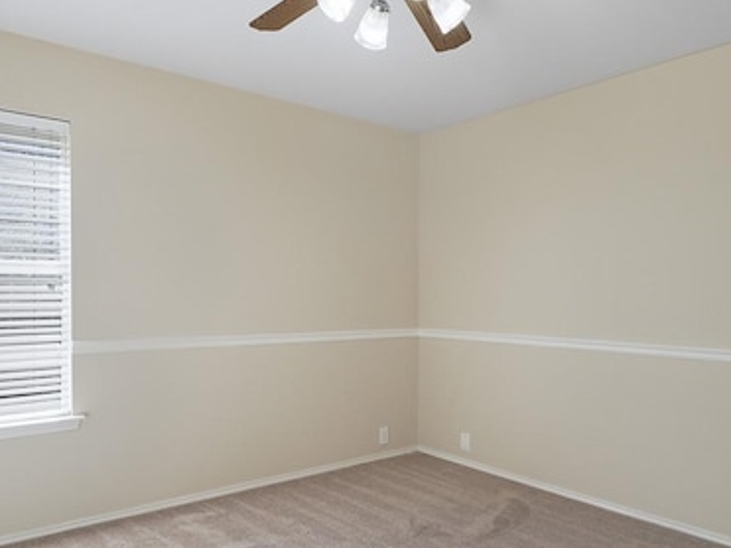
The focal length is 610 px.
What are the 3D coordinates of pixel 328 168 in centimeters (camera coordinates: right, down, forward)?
(-27, -76, 437)

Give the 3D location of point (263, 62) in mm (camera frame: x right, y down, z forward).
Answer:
(-575, -1193, 3415)

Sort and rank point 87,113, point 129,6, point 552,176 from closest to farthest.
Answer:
point 129,6 < point 87,113 < point 552,176

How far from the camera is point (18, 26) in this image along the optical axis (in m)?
3.01

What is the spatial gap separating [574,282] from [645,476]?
117 centimetres

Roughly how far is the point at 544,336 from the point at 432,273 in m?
1.13

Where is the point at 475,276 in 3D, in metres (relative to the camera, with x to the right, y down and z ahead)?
(0.81, 0.02, 4.46)

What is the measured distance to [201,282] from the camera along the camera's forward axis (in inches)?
148

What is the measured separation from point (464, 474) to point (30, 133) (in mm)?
3386

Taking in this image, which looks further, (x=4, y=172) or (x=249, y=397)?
(x=249, y=397)

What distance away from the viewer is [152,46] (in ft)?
10.6

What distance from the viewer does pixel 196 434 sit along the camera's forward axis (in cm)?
372

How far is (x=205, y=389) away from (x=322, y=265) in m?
1.17

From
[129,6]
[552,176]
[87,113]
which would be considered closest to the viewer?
[129,6]

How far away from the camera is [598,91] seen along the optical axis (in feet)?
12.0

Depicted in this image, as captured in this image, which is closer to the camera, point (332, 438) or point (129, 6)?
point (129, 6)

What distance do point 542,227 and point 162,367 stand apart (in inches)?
100

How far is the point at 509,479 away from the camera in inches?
161

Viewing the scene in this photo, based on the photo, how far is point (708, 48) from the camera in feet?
10.3

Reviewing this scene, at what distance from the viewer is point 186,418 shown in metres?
3.68

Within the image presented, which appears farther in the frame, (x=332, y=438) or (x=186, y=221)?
(x=332, y=438)

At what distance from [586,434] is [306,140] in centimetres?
264

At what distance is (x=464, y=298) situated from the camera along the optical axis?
4.54 meters
